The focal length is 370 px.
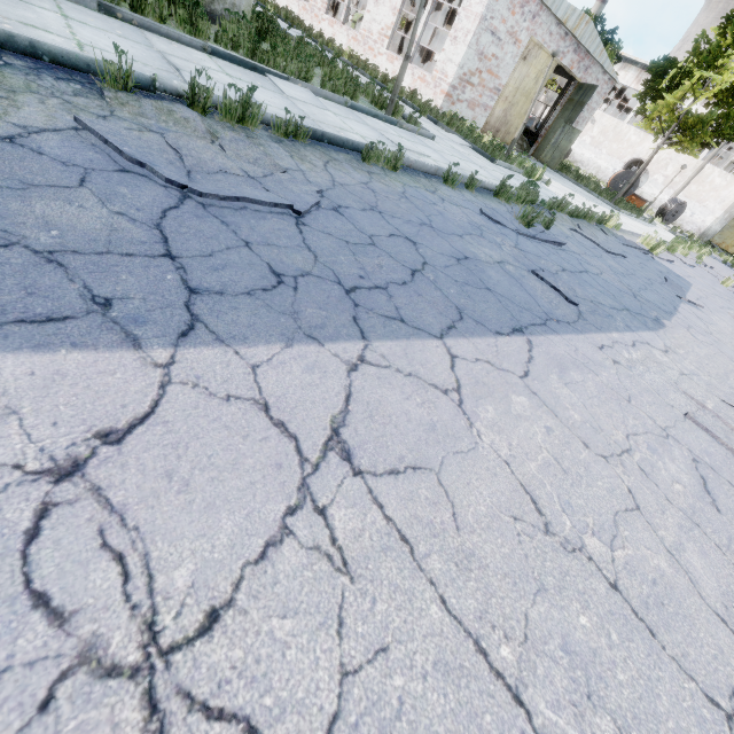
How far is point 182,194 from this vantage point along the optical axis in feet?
8.55

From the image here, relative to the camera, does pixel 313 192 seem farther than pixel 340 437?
Yes

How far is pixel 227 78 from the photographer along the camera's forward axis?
5.46m

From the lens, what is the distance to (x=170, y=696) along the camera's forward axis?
2.94 feet

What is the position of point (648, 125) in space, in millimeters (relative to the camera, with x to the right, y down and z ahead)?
(17621, -15109, 22969)

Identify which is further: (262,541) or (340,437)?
(340,437)

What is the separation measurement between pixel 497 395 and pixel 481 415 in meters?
0.31

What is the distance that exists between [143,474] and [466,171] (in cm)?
931

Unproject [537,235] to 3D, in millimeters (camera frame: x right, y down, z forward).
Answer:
(3069, -2366, 6613)

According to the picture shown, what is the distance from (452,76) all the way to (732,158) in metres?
37.2

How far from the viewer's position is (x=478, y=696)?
116 cm

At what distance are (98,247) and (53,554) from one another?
1536mm

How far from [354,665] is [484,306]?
115 inches

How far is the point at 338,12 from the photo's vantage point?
35188 millimetres

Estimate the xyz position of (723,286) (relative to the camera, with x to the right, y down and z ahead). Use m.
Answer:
(13.66, -3.10, 14.08)

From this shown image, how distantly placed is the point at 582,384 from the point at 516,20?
64.3 ft

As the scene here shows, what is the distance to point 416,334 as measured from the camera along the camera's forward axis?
2549 mm

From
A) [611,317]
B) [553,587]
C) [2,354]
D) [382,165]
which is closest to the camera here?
[2,354]

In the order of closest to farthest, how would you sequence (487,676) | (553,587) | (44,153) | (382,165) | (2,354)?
(487,676)
(2,354)
(553,587)
(44,153)
(382,165)

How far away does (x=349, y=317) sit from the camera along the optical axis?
236cm

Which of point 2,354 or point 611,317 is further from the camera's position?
point 611,317

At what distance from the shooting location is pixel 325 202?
11.8ft

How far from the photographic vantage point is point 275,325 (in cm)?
202
